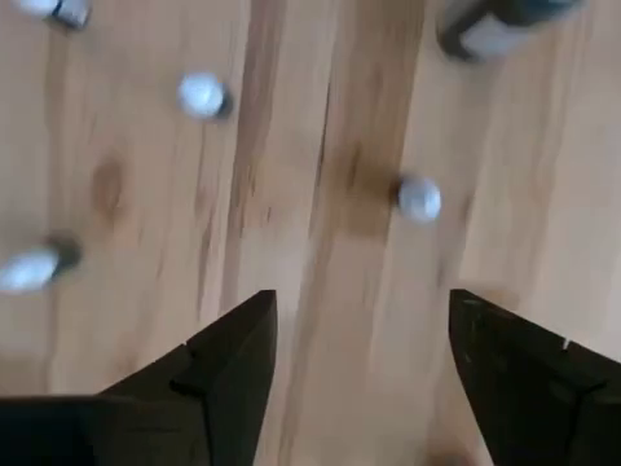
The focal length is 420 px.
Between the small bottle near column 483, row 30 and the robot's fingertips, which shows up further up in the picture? the small bottle near column 483, row 30
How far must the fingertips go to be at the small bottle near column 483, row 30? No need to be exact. 14cm
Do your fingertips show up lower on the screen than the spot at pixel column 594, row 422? no
